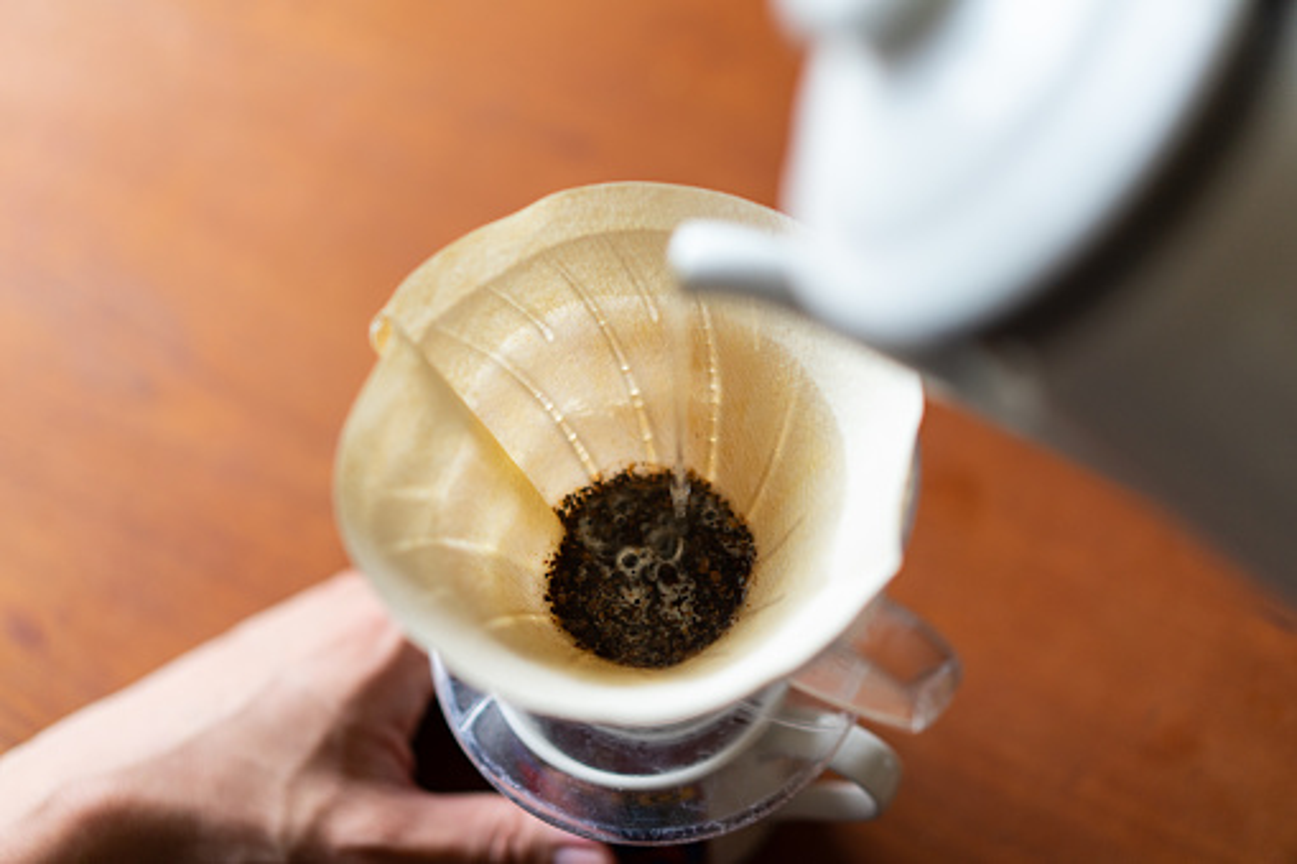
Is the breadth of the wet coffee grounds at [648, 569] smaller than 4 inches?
Yes.

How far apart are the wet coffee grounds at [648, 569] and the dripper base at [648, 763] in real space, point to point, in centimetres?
It's about 4.7 centimetres.

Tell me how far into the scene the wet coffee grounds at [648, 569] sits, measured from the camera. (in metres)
Somewhere near 0.455 metres.

